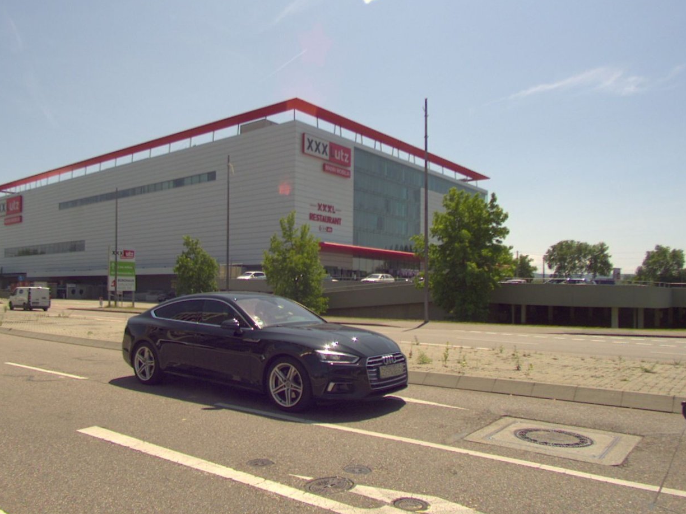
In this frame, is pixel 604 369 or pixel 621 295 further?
pixel 621 295

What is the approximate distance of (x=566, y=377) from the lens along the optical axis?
8.31m

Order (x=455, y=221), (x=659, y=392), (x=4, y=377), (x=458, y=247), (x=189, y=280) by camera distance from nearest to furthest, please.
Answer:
(x=659, y=392), (x=4, y=377), (x=458, y=247), (x=455, y=221), (x=189, y=280)

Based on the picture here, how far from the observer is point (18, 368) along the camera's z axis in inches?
380

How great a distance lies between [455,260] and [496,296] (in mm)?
4626

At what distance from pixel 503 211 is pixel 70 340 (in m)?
25.6

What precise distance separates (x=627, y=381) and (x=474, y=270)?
79.0 feet

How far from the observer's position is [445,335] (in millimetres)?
23485

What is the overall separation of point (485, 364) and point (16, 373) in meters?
8.09

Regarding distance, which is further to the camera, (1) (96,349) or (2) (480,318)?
(2) (480,318)

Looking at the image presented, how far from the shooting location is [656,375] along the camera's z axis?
350 inches

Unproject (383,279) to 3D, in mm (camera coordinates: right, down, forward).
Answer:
(3931, 2169, 57186)

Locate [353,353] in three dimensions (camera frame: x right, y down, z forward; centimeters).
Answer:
(11, 104, 625)

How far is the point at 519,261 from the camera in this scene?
33.5 metres

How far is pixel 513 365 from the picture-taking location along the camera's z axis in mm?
9664

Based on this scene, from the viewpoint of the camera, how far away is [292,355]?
21.3 feet

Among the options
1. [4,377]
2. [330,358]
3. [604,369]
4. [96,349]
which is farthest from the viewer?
[96,349]

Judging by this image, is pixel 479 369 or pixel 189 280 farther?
pixel 189 280

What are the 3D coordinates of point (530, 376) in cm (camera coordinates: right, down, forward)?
(267, 169, 852)

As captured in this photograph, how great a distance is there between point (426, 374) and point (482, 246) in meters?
26.2

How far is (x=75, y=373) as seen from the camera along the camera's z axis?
9170 mm

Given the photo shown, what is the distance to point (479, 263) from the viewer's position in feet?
113

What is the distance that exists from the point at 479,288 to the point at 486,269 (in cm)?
117
